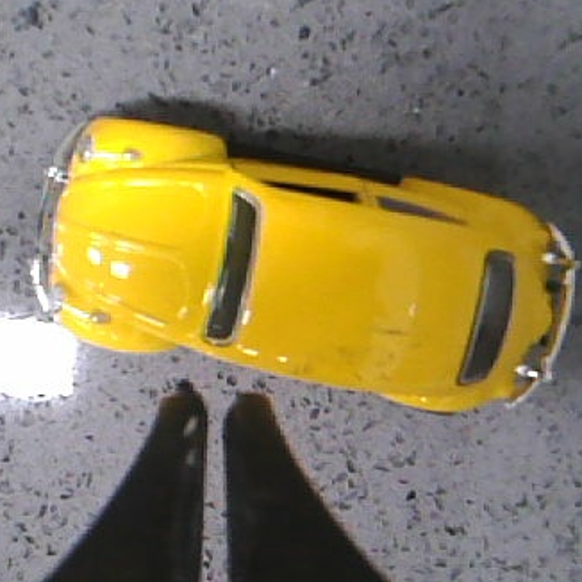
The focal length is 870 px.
End to end, the yellow beetle spans about 11.7 centimeters.
A gripper closing on the yellow beetle needs an opening of about 4.2 centimeters.
The range from the camera to the yellow beetle is 16.7 centimeters.
